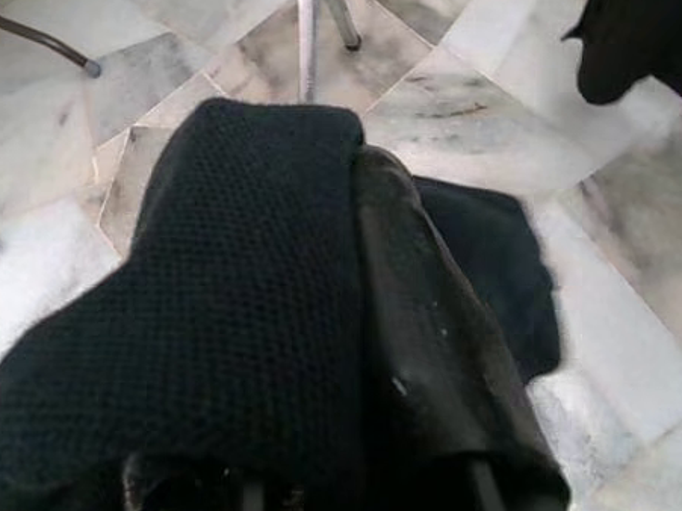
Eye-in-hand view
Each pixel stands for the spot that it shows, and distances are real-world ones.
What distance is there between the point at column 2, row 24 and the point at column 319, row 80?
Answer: 56.8 centimetres
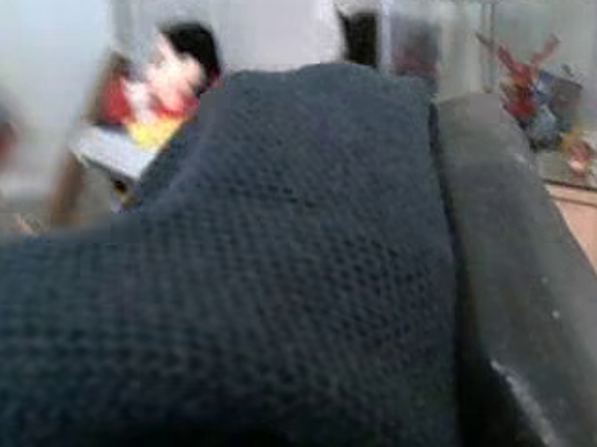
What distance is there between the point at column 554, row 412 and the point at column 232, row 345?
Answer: 3.8 centimetres
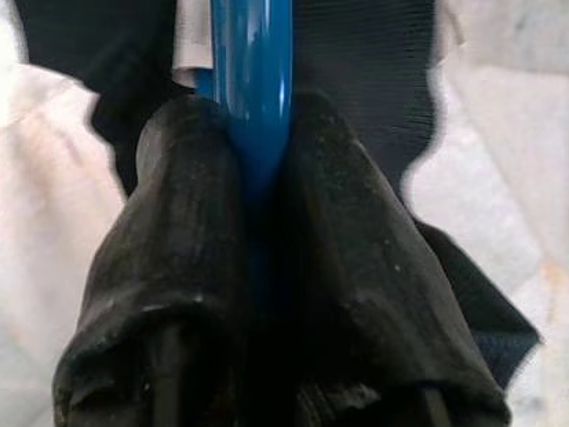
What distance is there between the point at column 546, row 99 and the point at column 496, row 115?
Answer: 9.4 centimetres
